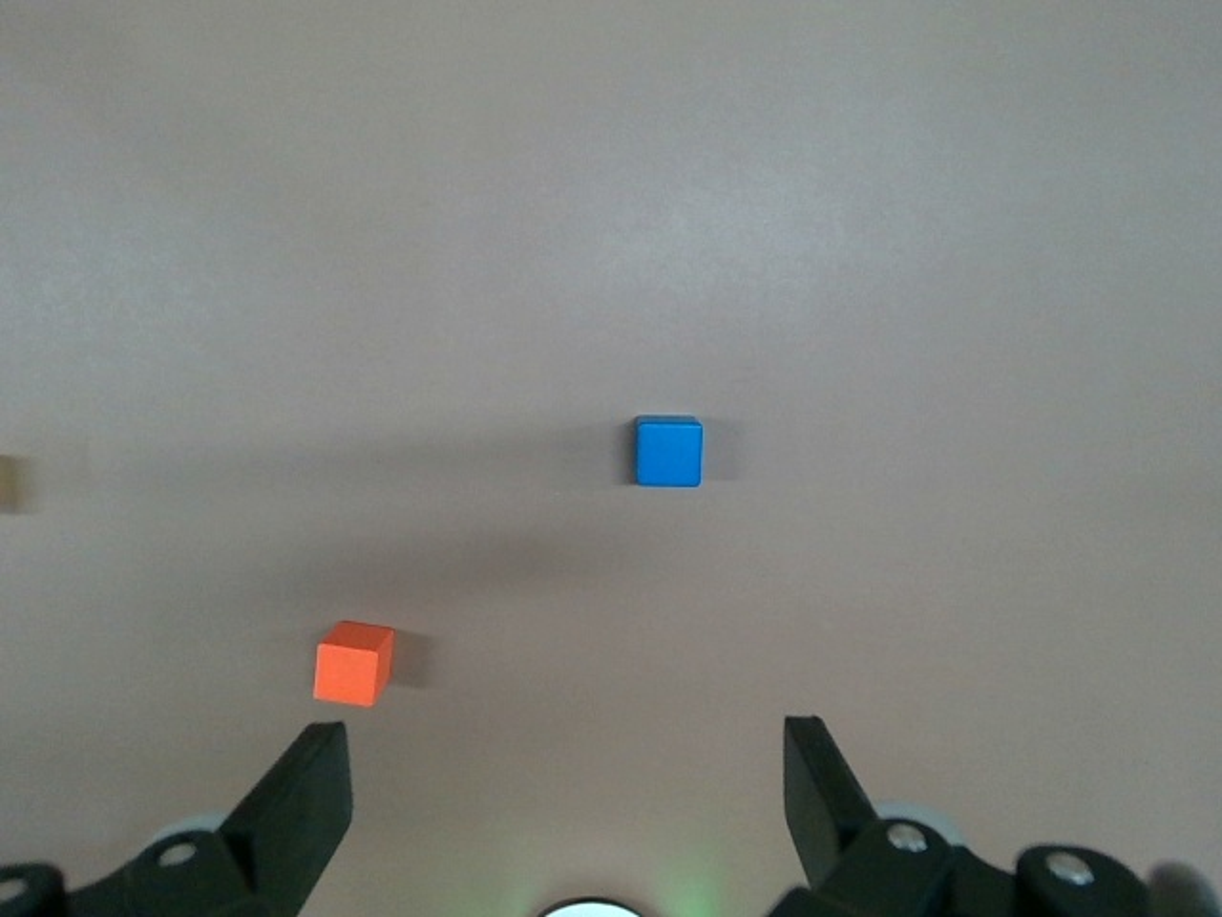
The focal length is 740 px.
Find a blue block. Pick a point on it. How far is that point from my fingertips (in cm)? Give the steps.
Where the fingertips would meet: pixel (567, 730), depth ≈ 16.4 cm
Blue block: pixel (669, 444), depth ≈ 56.6 cm
Ahead = object depth - fingertip depth = 56.6 - 16.4 = 40.2 cm
Right of the fingertips ≈ 5.2 cm
Down from the fingertips ≈ -7.3 cm
Total distance = √(ahead² + right² + down²) = √(40.2² + 5.2² + (-7.3)²) = 41.2 cm
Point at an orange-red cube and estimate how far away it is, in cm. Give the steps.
Position in the image: (354, 654)
Edge pixels: (348, 704), (359, 622)
Size in the image = √((359 - 348)² + (704 - 622)²) = 83 px
True size ≈ 6.7 cm
Depth = focal length · true size / size in the image = 740 · 6.7 / 83 = 59.7 cm
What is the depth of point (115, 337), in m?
0.598
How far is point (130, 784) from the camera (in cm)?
67.3
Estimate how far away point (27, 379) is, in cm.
60.4
